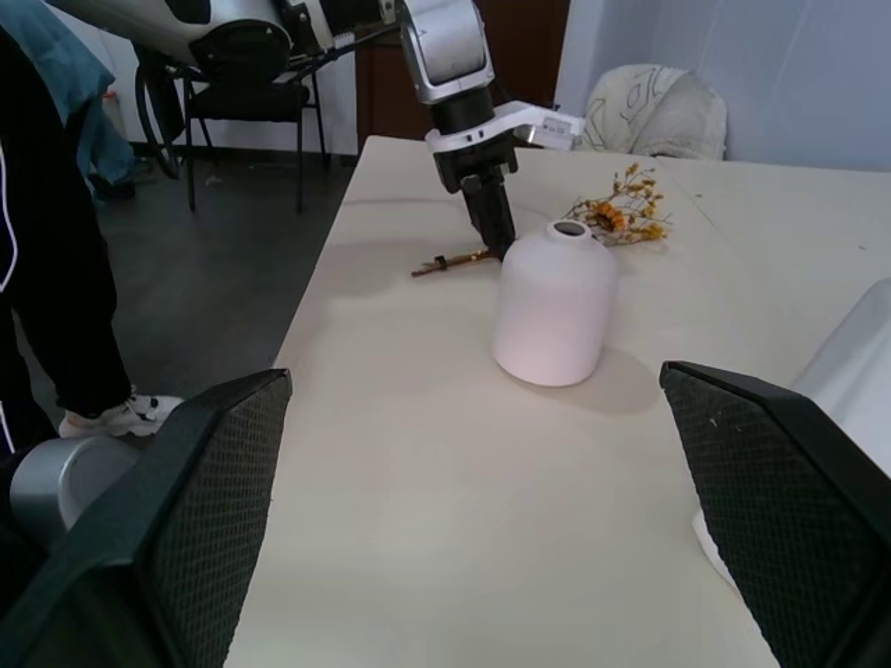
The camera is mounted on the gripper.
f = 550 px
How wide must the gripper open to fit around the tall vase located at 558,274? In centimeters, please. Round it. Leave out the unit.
7

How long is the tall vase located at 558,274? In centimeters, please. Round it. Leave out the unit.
10

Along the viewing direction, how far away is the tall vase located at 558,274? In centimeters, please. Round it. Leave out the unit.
31

